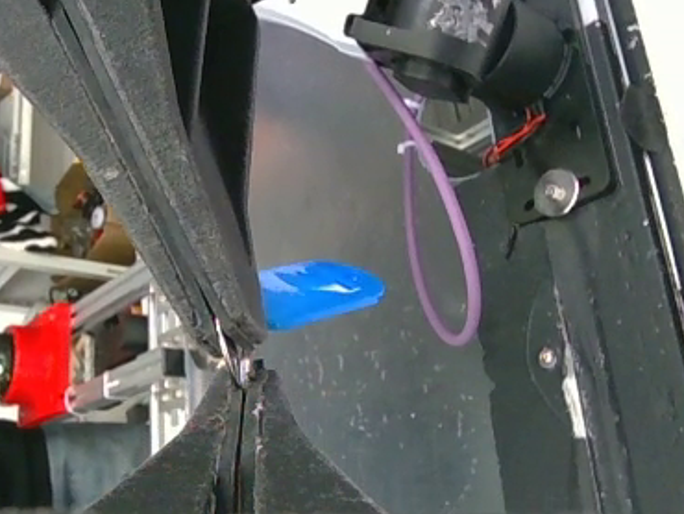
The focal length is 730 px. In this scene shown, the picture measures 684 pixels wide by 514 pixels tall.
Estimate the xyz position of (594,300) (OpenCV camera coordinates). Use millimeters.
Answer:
(146, 26, 434)

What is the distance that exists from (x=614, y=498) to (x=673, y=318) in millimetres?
103

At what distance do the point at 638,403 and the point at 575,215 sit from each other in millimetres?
117

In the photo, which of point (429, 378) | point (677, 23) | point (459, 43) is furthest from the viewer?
point (429, 378)

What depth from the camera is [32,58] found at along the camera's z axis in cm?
11.0

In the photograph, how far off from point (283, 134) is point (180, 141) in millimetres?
592

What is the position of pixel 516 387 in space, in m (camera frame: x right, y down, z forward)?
(0.108, 0.082, 0.461)

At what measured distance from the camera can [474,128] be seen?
1.709 ft

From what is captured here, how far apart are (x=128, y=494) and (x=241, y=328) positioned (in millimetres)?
48

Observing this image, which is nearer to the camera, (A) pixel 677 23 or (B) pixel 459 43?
(B) pixel 459 43

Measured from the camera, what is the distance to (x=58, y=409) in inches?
37.23

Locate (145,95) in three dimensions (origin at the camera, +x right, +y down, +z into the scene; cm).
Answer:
(-3.1, -2.5, 11.2)

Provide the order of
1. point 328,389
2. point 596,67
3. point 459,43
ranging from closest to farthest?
point 459,43
point 596,67
point 328,389

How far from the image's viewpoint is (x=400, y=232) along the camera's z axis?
0.559m

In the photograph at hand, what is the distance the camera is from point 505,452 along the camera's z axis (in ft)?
1.507

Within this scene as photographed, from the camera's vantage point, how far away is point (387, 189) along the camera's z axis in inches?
22.74

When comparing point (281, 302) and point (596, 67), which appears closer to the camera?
point (281, 302)

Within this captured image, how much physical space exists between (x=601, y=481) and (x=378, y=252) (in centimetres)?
23.7

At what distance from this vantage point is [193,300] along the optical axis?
0.123m

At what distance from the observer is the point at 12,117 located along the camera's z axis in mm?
2073

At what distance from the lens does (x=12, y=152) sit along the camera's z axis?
200.4cm

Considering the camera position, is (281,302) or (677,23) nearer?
(281,302)

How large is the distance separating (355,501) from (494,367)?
0.408 m
